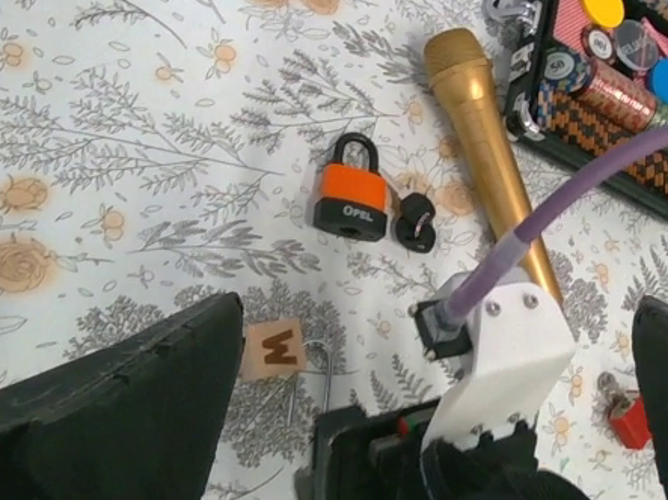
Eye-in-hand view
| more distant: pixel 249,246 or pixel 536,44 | pixel 536,44 |
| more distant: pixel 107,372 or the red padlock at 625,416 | the red padlock at 625,416 |
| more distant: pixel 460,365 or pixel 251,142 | pixel 251,142 |
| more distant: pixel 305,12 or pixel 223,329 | pixel 305,12 |
